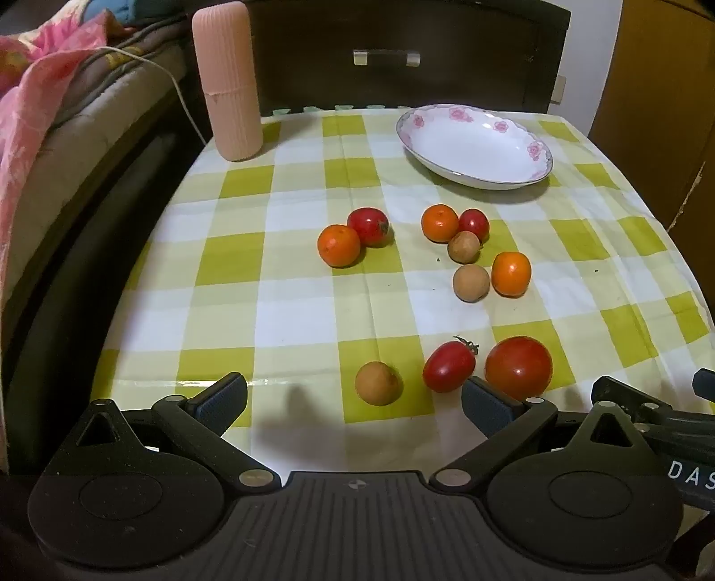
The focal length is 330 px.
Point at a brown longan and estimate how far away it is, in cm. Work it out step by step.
Position in the image: (378, 384)
Opposite edges: (373, 406), (384, 363)
Size in the image = √((384 - 373)² + (406 - 363)²) = 44 px
Physical size ≈ 2.5 cm
Distance from the camera = focal length × physical size / size in the image = 330 × 2.5 / 44 = 18.8 cm
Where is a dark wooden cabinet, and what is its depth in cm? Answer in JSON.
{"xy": [401, 54], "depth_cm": 34.9}
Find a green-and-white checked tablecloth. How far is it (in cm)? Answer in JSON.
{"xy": [290, 267], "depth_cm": 25.3}
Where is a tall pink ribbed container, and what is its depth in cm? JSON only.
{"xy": [228, 80], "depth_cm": 25.9}
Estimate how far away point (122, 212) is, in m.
0.255
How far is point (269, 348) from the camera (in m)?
0.212
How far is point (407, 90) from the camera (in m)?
0.407
